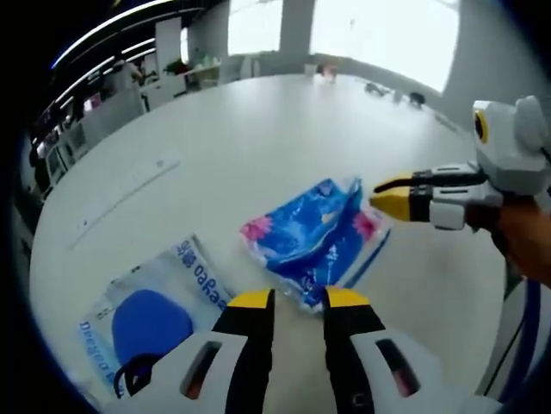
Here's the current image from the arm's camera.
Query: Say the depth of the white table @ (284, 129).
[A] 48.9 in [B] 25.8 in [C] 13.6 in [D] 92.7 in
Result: C
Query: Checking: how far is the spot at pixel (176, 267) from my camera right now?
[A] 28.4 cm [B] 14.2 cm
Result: B
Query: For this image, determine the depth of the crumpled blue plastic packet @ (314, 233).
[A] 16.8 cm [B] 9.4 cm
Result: A
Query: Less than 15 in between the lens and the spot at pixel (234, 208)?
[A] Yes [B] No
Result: A
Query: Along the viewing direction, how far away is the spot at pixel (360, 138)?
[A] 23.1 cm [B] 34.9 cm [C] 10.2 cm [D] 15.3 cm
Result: B
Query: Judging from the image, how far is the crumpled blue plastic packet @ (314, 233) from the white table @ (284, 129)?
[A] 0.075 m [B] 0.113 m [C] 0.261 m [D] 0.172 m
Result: C
